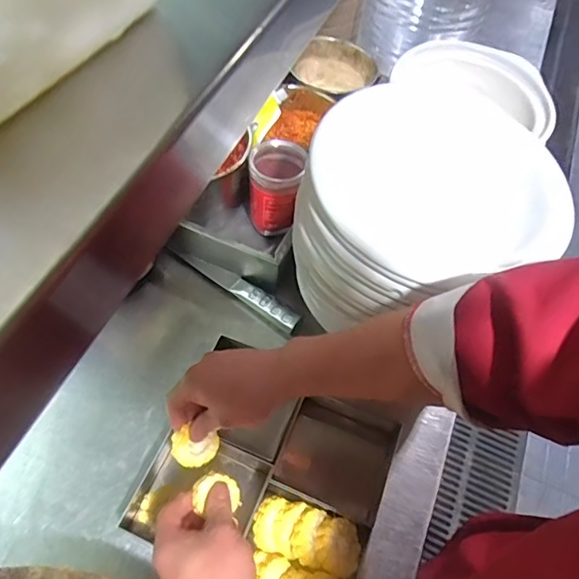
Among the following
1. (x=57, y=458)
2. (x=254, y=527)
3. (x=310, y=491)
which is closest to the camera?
(x=254, y=527)

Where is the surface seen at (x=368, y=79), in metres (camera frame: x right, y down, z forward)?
(0.146, -0.387, 0.929)

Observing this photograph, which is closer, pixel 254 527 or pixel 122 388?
pixel 254 527

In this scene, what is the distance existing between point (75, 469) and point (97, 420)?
58 mm

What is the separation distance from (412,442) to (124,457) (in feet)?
1.16

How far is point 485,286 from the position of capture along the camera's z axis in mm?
383

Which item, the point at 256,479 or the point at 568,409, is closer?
the point at 568,409

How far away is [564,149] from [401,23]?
1.78 metres

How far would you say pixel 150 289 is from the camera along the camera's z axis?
2.365ft

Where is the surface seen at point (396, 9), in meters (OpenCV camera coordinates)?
(0.185, -0.487, 0.874)

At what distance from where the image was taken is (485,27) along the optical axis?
1222 mm

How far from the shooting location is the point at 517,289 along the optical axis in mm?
371

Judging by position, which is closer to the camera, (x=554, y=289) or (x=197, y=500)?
(x=554, y=289)

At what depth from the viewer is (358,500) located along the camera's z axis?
0.81 meters

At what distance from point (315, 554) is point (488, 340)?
0.29 m

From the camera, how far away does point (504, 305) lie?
380mm

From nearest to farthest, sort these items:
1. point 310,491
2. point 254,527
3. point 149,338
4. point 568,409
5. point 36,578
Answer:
point 568,409, point 36,578, point 254,527, point 149,338, point 310,491

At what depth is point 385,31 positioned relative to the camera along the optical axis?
0.90 metres

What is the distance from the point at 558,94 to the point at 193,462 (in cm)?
254.7

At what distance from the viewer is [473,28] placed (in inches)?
35.13

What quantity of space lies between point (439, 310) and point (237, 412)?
0.20 m

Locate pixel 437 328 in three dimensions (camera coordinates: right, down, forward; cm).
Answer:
(11.7, 3.1, 39.8)

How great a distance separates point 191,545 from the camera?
409mm
